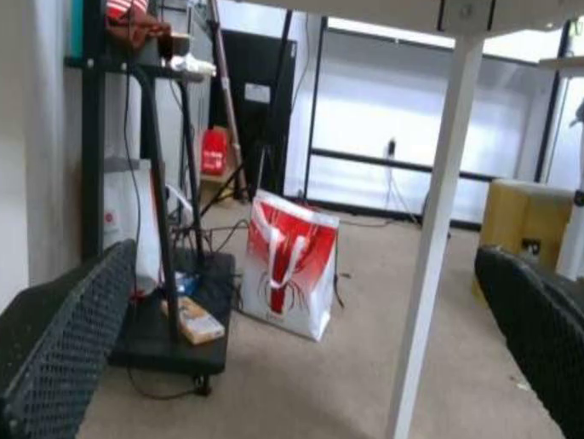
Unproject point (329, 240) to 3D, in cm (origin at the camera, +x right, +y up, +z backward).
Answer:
(11.3, -5.1, -126.8)

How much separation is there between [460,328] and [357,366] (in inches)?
22.64

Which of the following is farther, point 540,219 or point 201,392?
point 540,219

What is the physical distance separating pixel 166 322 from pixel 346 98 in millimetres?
2150

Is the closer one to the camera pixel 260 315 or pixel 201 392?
pixel 201 392

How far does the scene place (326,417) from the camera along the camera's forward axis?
3.286ft

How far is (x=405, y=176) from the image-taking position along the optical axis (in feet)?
9.964

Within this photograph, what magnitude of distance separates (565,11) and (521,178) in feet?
9.747

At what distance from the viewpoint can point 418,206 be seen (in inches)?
121.25

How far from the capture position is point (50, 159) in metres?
0.891

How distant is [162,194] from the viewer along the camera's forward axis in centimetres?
96.0

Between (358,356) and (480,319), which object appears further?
(480,319)

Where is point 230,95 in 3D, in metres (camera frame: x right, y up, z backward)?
(-0.405, 0.610, -2.738)

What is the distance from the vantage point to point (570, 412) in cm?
9.1

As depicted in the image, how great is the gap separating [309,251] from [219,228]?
0.974 m

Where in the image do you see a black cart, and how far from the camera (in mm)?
(174, 327), 1018 mm

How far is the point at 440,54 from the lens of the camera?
2.920 metres

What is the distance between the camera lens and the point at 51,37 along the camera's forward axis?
2.795ft
